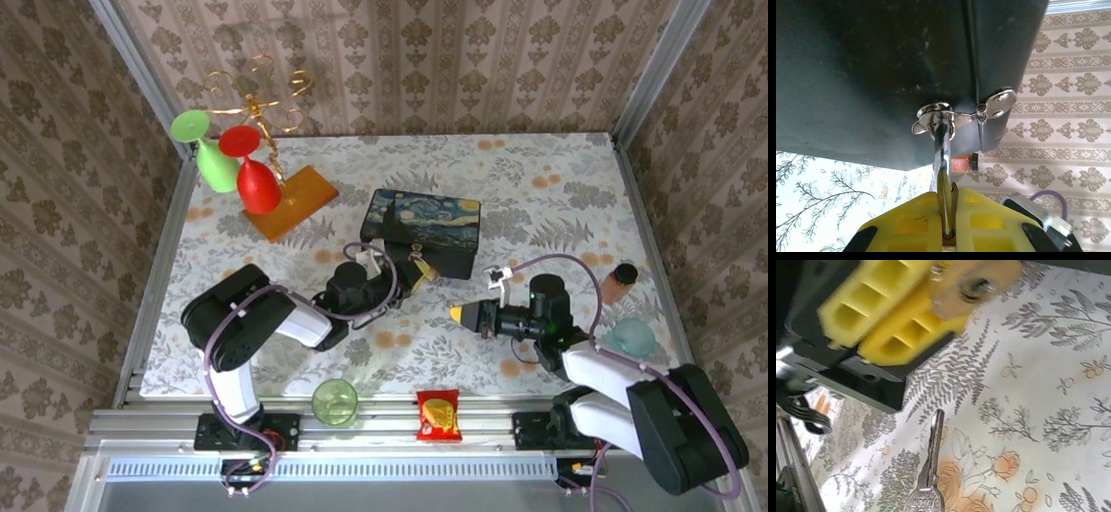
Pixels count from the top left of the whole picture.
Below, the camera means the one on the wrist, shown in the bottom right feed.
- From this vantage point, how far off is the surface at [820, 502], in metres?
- 0.408 m
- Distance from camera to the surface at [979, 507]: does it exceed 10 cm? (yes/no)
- Yes
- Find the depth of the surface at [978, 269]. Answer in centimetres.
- 10.5 cm
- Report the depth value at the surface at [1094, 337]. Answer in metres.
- 0.207 m
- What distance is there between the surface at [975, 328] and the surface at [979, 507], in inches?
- 5.7 in
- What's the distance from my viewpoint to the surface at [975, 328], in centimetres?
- 30.2 cm
